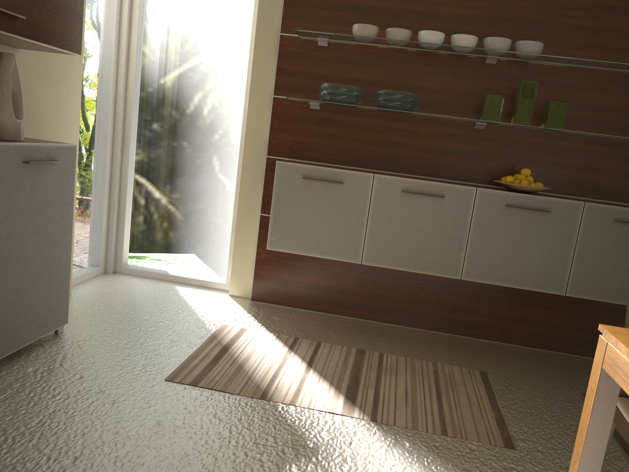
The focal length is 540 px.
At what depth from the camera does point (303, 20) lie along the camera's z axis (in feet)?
11.7

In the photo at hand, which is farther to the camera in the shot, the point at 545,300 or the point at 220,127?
the point at 220,127

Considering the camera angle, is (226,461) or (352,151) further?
(352,151)

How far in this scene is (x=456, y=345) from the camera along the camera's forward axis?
11.6 feet

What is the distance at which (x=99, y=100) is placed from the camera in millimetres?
3766

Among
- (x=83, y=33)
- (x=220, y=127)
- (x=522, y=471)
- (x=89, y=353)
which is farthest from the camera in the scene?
(x=220, y=127)

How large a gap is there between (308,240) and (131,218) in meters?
1.53

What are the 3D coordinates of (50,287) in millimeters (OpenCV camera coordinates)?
(-1332, 258, 2744)

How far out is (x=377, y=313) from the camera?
3.80m

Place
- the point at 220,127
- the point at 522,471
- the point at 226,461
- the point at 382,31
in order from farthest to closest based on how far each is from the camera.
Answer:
1. the point at 220,127
2. the point at 382,31
3. the point at 522,471
4. the point at 226,461

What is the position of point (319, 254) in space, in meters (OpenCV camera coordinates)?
(0.03, 0.11, 3.45)

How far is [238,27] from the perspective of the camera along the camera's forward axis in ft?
12.5

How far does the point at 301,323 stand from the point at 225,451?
157 cm

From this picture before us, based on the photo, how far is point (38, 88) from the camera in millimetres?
2949

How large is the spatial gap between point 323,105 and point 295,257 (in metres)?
1.06

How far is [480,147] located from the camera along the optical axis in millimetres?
3534

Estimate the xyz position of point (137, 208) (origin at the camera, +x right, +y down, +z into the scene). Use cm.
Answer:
(-134, -21, 412)

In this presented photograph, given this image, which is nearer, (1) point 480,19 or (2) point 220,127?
(1) point 480,19

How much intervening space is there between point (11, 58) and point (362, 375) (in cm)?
227

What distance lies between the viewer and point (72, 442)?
78.6 inches

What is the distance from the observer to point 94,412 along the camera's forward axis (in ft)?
7.25

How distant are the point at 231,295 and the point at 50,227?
5.11 feet

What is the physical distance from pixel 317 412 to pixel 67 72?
2388 mm
